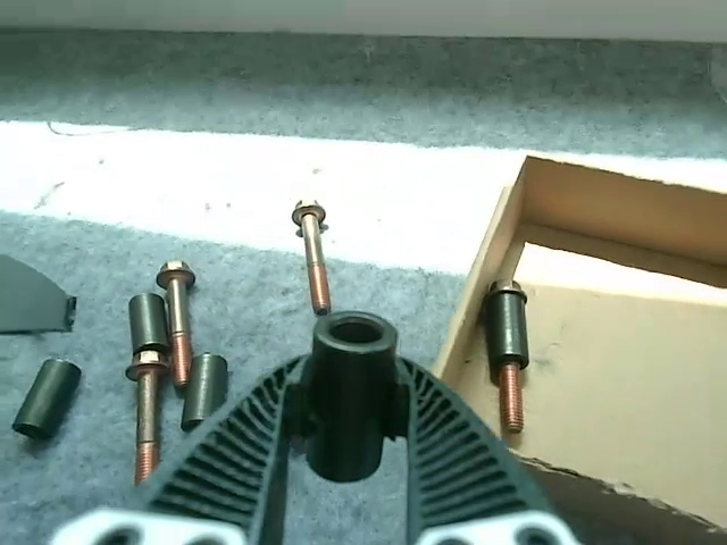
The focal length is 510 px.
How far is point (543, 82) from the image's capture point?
38.3 cm

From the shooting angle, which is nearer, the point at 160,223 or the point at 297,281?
the point at 297,281

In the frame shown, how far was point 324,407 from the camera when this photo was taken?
0.110 metres

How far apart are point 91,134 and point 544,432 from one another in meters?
0.375

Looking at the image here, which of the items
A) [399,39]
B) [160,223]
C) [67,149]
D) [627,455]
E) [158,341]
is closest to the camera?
[627,455]

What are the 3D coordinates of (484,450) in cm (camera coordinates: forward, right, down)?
(9.1, 1.9, 3.1)

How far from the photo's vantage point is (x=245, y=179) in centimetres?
34.5

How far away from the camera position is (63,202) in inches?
13.58

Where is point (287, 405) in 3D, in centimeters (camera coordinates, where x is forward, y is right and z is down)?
(10.6, -1.8, 2.8)

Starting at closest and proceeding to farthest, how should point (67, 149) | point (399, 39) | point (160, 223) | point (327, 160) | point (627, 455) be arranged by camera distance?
point (627, 455), point (160, 223), point (327, 160), point (67, 149), point (399, 39)

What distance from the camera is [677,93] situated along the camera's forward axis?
14.30 inches

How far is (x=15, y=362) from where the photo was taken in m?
0.272

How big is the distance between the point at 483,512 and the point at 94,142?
1.319 feet

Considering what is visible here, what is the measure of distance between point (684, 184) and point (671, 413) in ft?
0.352

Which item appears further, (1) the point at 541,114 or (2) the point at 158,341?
(1) the point at 541,114

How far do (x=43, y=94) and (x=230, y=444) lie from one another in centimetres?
45.8

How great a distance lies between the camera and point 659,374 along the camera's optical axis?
23.9 cm

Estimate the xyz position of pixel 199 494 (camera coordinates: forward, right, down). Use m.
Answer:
(0.079, -0.027, 0.034)

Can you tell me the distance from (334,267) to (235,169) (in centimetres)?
11.5

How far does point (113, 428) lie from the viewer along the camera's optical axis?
0.245m

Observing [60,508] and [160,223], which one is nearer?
[60,508]

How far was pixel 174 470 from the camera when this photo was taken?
8.3 cm

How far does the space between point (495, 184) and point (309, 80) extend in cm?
18.3
